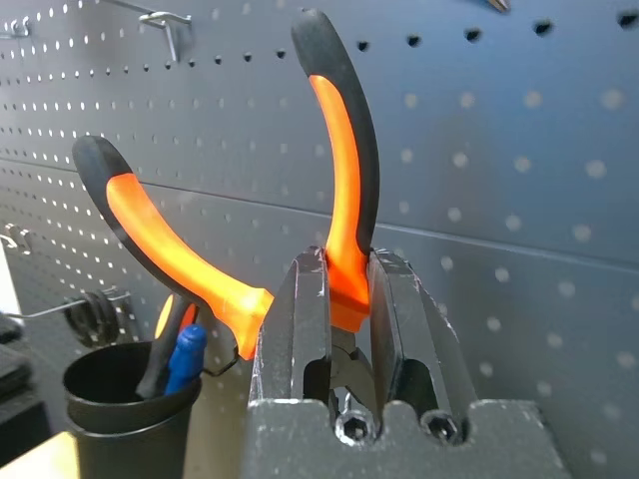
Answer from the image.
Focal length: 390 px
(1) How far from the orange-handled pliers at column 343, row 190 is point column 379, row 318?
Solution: 0.038 m
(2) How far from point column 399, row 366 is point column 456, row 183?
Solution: 0.119 m
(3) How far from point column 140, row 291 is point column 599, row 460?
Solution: 0.350 m
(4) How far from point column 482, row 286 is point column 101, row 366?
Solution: 0.254 m
